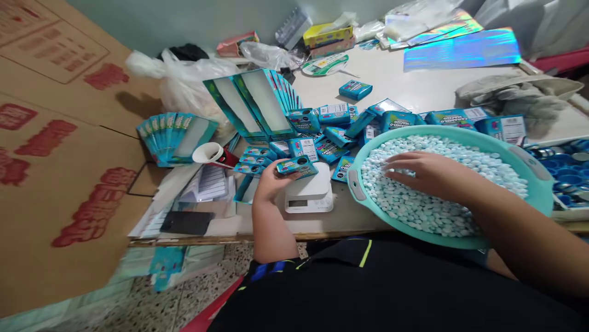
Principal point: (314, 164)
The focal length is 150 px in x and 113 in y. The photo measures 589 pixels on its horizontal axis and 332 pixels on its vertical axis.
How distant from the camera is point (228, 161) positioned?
461 mm

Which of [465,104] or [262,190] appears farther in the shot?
[465,104]

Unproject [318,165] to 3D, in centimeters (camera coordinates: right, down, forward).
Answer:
(1.2, 0.3, 42.7)

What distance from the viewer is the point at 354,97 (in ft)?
1.79

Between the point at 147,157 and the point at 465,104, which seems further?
the point at 147,157

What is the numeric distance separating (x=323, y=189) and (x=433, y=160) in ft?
0.83

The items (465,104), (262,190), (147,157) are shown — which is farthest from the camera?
(147,157)

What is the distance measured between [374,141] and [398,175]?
5.31 inches

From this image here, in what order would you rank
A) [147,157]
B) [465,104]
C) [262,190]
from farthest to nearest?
[147,157] → [465,104] → [262,190]

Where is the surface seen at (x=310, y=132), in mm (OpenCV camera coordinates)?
(-15, -140, 483)

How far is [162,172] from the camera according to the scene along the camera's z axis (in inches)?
22.48

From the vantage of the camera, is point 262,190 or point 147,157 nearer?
point 262,190

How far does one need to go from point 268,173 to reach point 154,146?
464mm

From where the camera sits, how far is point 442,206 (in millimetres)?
246

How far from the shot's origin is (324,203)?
384 millimetres

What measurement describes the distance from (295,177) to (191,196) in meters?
0.33

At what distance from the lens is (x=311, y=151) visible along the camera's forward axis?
434 millimetres

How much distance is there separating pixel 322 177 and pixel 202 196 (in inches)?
15.96

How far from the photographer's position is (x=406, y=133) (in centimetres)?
35.4

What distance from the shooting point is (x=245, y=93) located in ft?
1.29

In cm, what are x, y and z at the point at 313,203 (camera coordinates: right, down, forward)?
(-0.4, 13.8, 39.0)

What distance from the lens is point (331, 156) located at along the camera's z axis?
1.414 ft

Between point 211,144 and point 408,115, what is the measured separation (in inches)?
22.00
